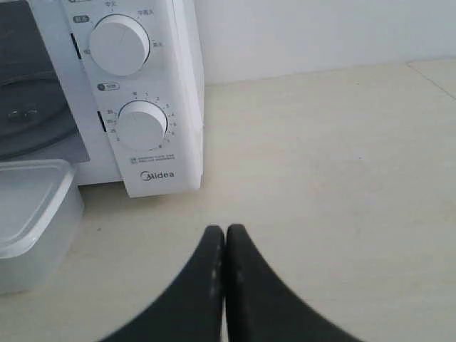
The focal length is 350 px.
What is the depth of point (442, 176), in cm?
40.9
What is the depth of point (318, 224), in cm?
36.8
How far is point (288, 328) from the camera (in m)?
0.06
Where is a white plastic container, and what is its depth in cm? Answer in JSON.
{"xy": [41, 206], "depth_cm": 33.7}
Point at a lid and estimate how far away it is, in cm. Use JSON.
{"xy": [33, 187], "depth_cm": 36.1}
